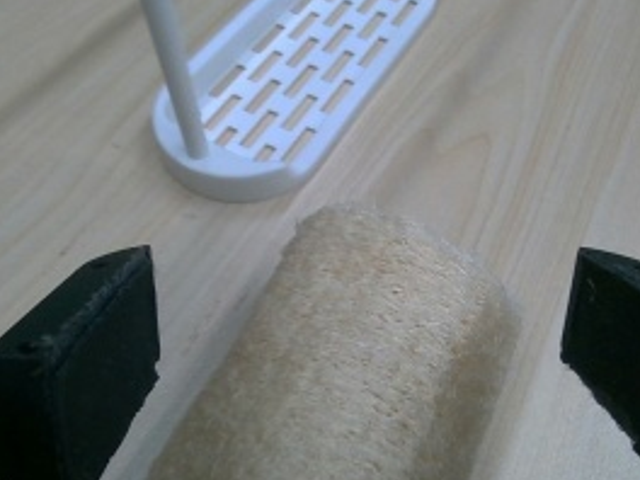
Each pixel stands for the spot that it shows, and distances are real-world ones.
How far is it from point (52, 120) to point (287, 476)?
0.606 ft

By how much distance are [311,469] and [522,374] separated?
0.095 meters

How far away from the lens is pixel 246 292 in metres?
0.176

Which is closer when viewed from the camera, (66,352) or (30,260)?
(66,352)

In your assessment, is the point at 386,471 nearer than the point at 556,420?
Yes

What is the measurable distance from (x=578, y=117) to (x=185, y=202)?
162 mm

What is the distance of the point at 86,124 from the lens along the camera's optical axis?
21.3 cm

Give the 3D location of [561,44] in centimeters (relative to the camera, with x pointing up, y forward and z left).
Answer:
(8.9, 24.0, -11.0)

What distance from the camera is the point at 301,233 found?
0.128m

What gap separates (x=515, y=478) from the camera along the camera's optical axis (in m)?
0.148

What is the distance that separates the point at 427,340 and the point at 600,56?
0.636 ft

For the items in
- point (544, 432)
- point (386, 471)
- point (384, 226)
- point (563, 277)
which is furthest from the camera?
point (563, 277)

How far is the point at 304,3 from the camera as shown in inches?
9.80

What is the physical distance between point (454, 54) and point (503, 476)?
174mm

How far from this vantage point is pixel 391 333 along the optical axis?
107mm

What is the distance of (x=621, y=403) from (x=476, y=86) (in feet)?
0.564

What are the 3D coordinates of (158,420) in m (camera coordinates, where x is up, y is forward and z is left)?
(-0.054, 0.155, 0.048)

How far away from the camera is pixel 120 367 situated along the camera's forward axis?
0.257 feet

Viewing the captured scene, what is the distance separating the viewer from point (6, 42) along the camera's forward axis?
238 mm

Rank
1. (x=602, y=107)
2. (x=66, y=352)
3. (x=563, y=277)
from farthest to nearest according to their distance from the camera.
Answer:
(x=602, y=107) > (x=563, y=277) > (x=66, y=352)

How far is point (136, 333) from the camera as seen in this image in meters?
0.085

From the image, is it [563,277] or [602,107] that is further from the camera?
[602,107]

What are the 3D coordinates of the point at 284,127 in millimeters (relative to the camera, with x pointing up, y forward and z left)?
(45, 210, 14)
